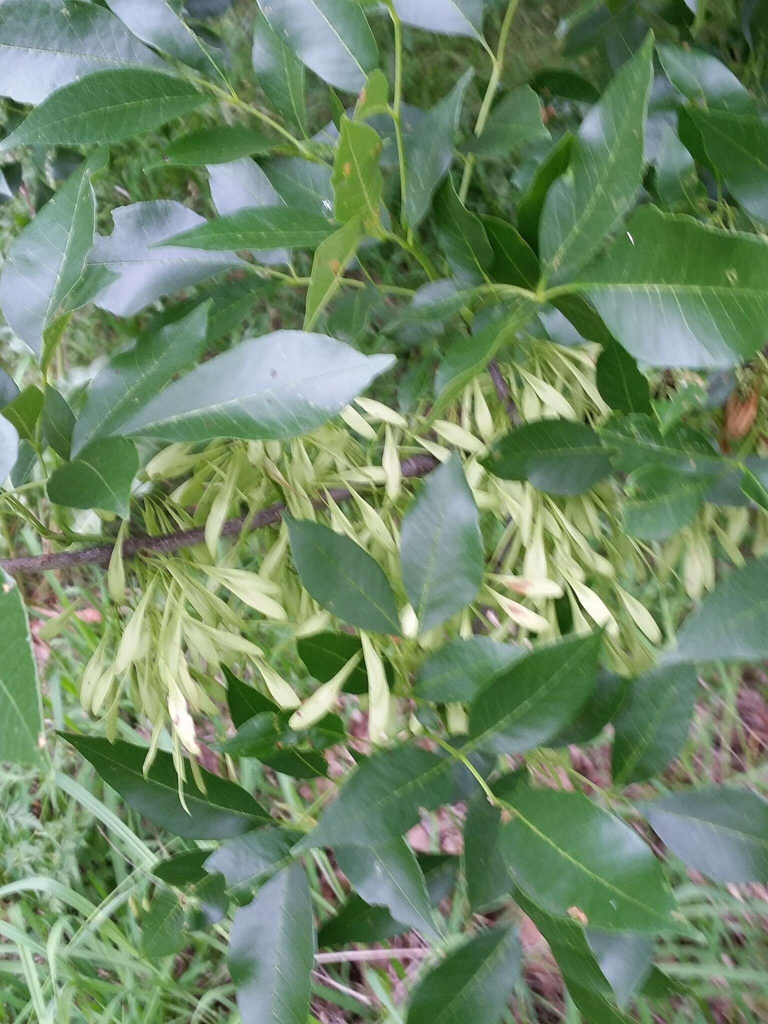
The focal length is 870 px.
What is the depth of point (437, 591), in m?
0.339
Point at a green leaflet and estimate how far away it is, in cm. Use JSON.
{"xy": [259, 390], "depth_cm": 28.8}
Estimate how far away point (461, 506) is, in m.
0.334
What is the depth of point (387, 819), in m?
0.314
